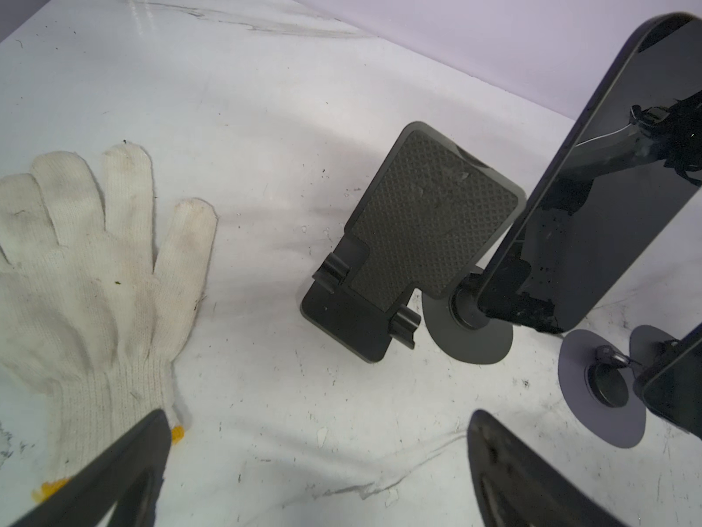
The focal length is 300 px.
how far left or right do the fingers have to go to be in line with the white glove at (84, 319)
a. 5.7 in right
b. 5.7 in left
b
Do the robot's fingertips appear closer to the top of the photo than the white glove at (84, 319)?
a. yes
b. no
b
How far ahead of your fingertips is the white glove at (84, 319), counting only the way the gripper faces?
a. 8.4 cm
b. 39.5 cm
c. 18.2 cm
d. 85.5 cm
a
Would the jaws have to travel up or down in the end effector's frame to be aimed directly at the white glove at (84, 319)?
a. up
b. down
b
